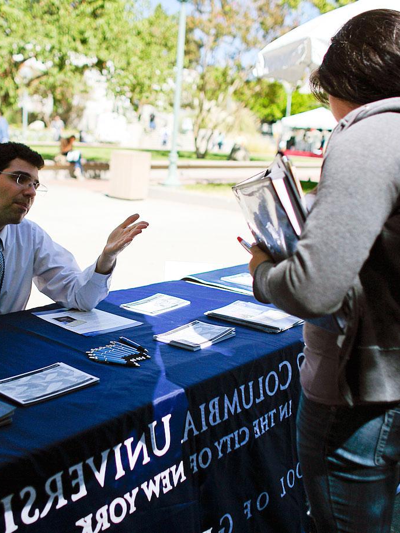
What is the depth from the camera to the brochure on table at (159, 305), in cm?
307.0
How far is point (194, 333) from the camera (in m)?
2.523
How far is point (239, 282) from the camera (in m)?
3.703
